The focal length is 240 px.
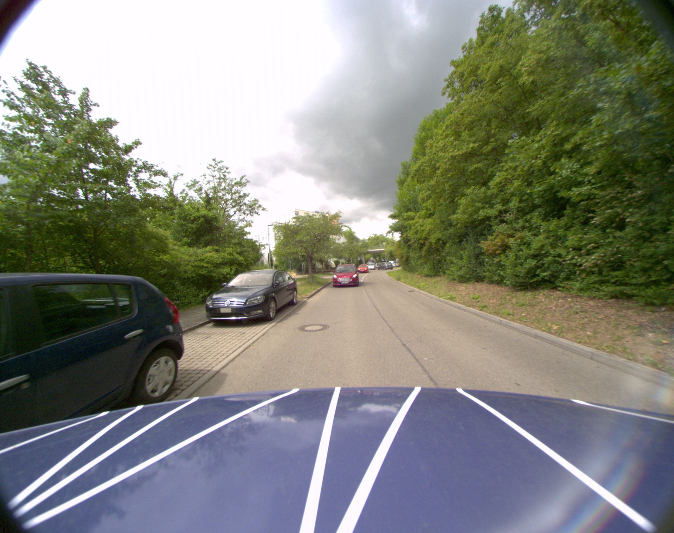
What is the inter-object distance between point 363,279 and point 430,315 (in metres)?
16.8

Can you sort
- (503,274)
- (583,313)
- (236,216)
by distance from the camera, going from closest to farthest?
(583,313) < (503,274) < (236,216)

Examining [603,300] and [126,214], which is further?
[126,214]

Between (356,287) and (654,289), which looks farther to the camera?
(356,287)

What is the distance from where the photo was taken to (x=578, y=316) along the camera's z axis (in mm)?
4798

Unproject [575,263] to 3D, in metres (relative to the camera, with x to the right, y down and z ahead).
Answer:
(5.43, -0.12, 5.43)

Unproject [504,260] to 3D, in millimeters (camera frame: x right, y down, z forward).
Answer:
(5171, -269, 7350)

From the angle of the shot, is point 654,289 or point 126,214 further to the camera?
point 126,214

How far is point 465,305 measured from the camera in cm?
782

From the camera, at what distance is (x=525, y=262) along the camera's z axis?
6.58 metres

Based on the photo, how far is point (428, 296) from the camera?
1072 centimetres

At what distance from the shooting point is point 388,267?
47.4 metres

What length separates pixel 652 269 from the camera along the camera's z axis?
4072mm

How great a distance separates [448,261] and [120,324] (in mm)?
13288

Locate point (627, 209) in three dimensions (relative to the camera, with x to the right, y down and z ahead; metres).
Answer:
(5.17, -1.07, 4.24)

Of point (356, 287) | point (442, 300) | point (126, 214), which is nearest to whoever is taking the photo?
point (126, 214)

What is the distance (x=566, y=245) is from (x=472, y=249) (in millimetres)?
3509

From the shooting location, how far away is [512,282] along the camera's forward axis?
692 cm

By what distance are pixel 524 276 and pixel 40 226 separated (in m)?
11.7

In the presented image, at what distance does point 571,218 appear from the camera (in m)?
5.56

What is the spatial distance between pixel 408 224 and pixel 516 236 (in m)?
10.2

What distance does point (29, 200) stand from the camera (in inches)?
195

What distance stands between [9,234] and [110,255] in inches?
91.3
